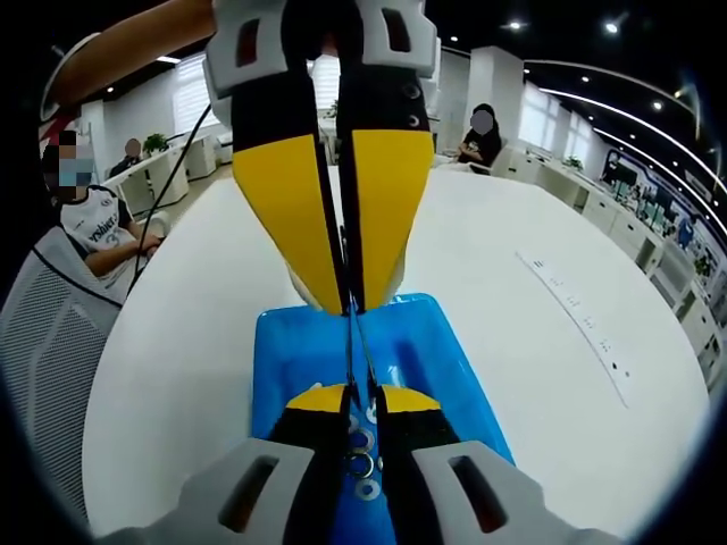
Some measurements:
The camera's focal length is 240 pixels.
Say whether the surface at (510,376) sits closer to the lens than the surface at (220,165) does. Yes or no?
Yes

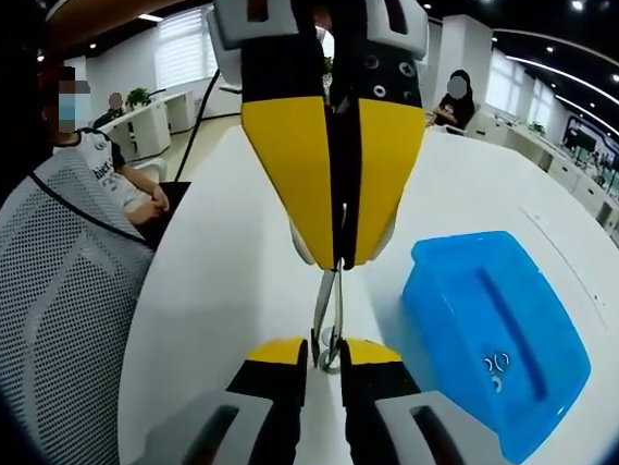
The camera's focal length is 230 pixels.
Say whether the surface at (428,251) sits closer to the lens than the surface at (166,68) does. Yes or no?
Yes

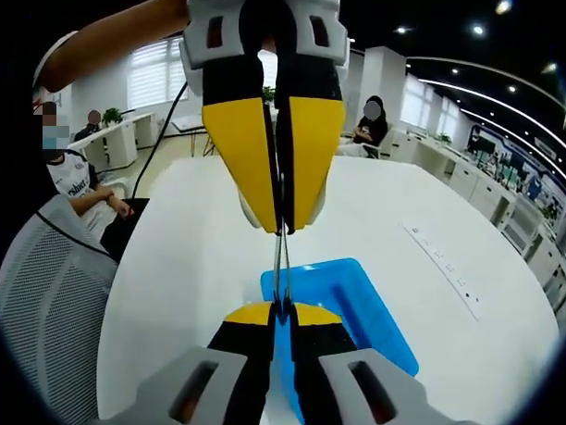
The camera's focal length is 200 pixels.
Say whether the surface at (447,266) sits closer to the lens than the surface at (414,85) does. Yes or no?
Yes

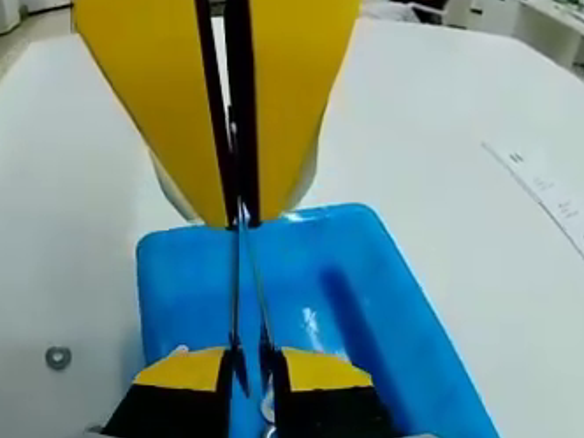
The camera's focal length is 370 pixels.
Say whether the surface at (370,349) sits closer to the lens than the surface at (445,139) does. Yes or no?
Yes

